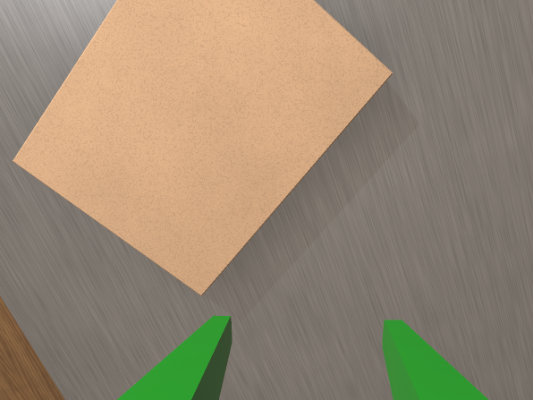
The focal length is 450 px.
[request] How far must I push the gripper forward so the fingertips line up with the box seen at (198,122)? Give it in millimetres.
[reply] Around 147 mm.
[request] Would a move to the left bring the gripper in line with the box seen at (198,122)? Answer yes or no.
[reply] Yes.
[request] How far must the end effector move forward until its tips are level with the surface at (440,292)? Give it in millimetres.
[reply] Around 195 mm.
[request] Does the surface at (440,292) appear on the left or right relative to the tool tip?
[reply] Right.
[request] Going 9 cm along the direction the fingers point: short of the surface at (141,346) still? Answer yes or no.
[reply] Yes.
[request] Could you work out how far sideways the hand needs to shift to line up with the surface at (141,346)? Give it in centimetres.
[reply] Left 14.7 cm.
